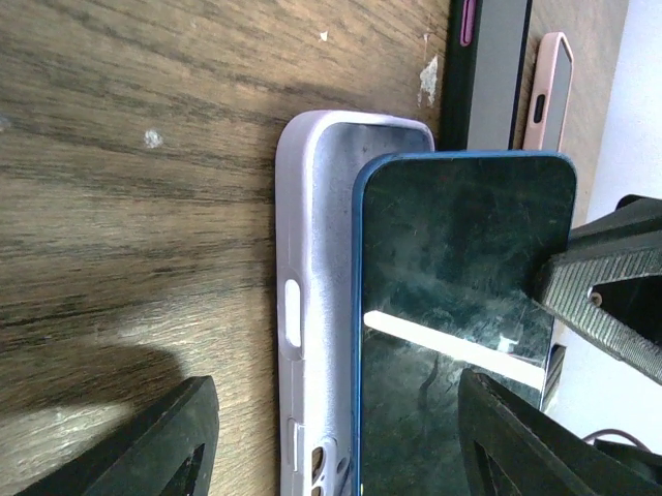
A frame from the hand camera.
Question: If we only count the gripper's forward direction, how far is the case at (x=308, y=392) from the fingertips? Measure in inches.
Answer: Still 0.7 in.

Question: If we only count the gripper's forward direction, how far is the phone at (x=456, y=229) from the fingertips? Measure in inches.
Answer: Still 1.6 in.

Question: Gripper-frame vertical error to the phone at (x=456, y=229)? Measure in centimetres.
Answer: It's 2.7 cm up.

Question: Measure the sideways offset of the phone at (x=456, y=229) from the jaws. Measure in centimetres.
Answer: Looks like 3.5 cm right.

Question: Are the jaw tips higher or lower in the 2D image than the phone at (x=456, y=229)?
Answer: In the 2D image, the jaw tips appear lower than the phone at (x=456, y=229).

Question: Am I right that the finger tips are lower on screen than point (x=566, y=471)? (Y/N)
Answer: N.

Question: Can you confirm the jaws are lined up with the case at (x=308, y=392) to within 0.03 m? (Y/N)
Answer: Y

